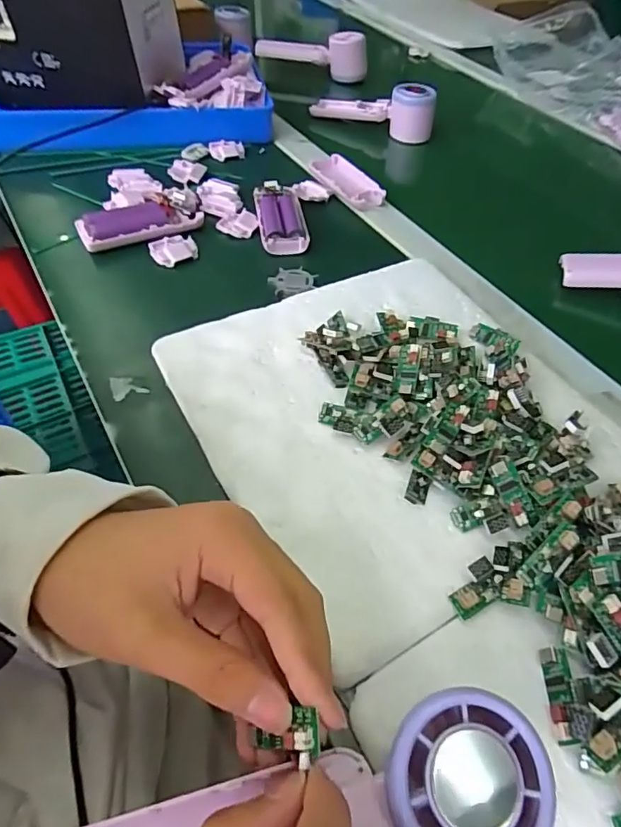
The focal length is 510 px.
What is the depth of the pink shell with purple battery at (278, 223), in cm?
49.9
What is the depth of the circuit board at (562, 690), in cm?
23.4
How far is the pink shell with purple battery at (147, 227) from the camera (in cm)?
46.6
